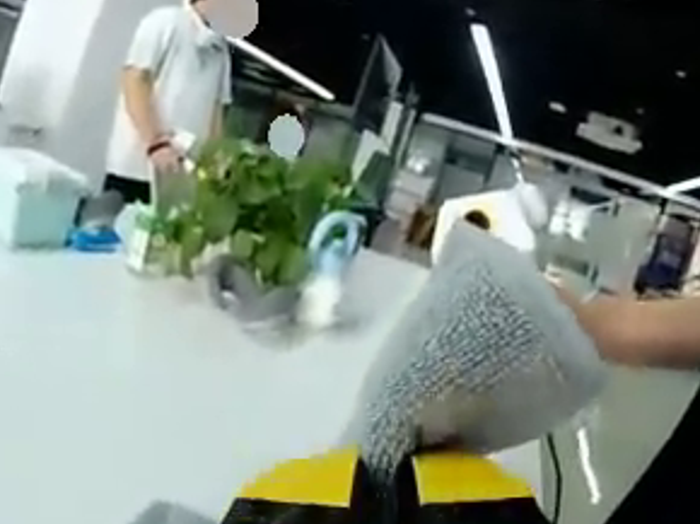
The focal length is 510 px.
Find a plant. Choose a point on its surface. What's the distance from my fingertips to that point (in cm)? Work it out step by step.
Where the fingertips would meet: at (390, 411), depth ≈ 12.4 cm
Plant: at (257, 201), depth ≈ 83.2 cm
Ahead = object depth - fingertip depth = 83.2 - 12.4 = 70.8 cm
Right of the fingertips ≈ -23.7 cm
Down from the fingertips ≈ -7.2 cm
Straight-line distance = sqrt(ahead^2 + right^2 + down^2) = sqrt(70.8^2 + (-23.7)^2 + (-7.2)^2) = 75.0 cm
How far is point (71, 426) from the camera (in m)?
0.36
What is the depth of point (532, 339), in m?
0.10
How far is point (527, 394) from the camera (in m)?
0.10
